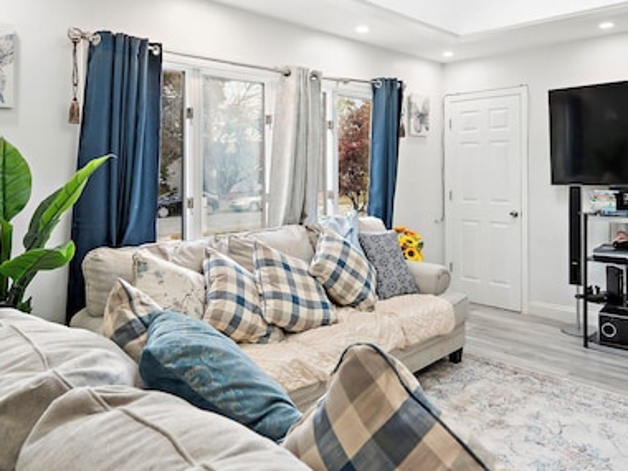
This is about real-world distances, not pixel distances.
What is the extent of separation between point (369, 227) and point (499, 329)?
4.85 feet

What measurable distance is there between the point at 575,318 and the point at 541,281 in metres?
0.43

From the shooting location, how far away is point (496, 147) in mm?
4739

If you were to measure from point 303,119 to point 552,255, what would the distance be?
2551 mm

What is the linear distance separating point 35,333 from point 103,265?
4.86 ft

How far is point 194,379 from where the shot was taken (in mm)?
1071

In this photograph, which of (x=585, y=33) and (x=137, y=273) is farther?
(x=585, y=33)

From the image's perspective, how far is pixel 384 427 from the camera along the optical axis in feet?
2.43

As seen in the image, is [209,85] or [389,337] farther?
[209,85]

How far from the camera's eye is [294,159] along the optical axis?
3.79 metres

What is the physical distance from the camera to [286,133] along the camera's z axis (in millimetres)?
3762

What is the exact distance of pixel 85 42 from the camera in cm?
289

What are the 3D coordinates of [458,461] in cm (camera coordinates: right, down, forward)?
(20, 30, 70)

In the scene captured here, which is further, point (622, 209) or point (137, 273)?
point (622, 209)

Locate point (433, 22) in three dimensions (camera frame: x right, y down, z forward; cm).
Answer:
(98, -174, 396)

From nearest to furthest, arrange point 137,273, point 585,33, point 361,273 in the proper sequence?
point 137,273
point 361,273
point 585,33

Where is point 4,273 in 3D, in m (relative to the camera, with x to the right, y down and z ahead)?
(-1.25, 0.14, 2.28)

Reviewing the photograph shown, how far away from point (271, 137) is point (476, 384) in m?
2.22

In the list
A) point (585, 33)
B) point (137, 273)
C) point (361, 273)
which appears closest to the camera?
point (137, 273)

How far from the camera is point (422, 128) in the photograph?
493 centimetres

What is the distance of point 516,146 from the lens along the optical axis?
4585 millimetres

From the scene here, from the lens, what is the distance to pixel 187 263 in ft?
9.51

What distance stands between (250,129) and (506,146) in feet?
8.09
